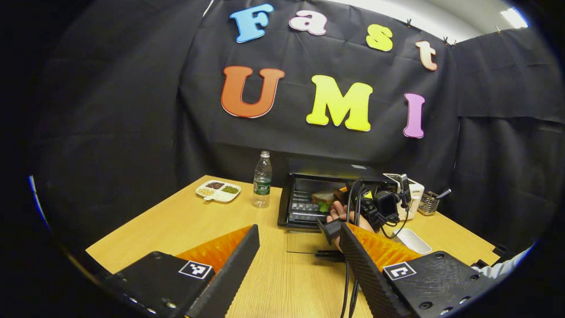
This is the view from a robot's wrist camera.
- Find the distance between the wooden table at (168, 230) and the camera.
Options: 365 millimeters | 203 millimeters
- 365 millimeters
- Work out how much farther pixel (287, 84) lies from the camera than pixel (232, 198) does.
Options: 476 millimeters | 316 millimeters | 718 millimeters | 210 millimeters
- 210 millimeters
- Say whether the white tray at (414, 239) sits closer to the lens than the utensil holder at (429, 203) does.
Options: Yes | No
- Yes
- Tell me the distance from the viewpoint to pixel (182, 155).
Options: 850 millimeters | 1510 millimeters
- 850 millimeters
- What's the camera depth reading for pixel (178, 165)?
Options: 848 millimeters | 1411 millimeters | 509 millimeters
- 848 millimeters
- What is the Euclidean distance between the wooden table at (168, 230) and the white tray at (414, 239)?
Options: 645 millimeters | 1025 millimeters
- 645 millimeters
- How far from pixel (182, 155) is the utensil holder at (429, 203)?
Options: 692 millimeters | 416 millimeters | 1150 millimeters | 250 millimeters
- 1150 millimeters
